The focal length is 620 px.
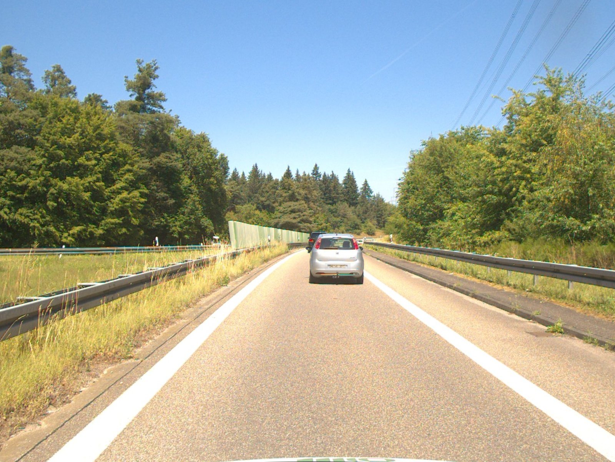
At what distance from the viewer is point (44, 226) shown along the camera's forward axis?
61.7 meters

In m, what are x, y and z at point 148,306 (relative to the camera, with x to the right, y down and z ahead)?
(-2.65, 1.19, 10.39)

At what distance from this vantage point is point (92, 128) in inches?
2460

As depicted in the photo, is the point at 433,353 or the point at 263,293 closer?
the point at 433,353

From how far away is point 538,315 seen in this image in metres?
11.1

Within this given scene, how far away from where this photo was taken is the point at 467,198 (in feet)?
127

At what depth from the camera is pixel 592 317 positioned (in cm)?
1038

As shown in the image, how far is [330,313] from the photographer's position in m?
12.0

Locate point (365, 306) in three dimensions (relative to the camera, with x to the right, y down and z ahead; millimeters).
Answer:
(1245, 1544, 13312)

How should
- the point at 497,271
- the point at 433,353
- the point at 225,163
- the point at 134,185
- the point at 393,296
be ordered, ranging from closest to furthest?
the point at 433,353 → the point at 393,296 → the point at 497,271 → the point at 134,185 → the point at 225,163

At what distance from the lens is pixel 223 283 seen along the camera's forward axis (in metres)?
17.3

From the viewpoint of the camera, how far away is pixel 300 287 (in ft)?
57.8

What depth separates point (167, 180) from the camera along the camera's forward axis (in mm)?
75925

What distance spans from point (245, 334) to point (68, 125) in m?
57.1

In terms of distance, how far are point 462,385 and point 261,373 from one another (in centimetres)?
215

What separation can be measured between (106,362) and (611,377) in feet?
18.5

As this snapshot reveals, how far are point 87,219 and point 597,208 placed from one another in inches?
1963

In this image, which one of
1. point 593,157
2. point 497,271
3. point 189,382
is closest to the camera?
point 189,382

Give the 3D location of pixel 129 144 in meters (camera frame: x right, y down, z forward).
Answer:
(-19.23, -8.88, 67.28)

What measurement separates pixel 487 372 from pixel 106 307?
5.75 meters

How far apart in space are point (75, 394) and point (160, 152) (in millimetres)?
67336

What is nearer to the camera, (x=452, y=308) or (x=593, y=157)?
(x=452, y=308)

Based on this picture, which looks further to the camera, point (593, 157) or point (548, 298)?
point (593, 157)
